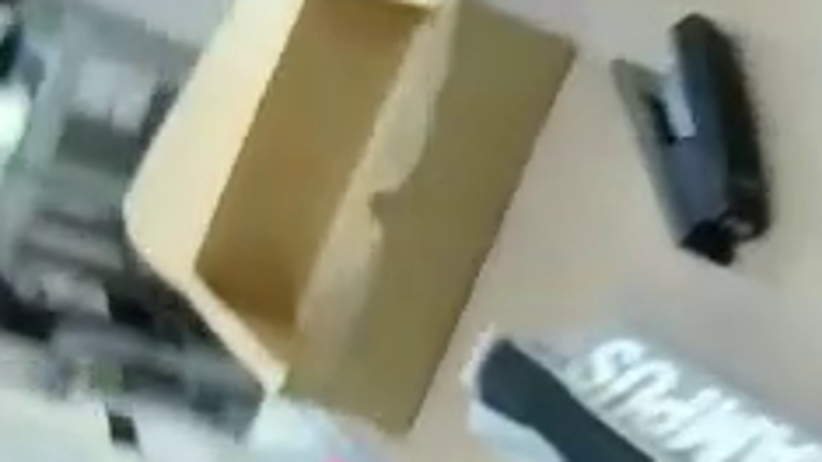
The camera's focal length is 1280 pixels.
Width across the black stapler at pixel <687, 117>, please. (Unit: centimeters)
5.2 cm.
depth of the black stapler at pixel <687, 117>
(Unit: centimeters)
56.8 cm.
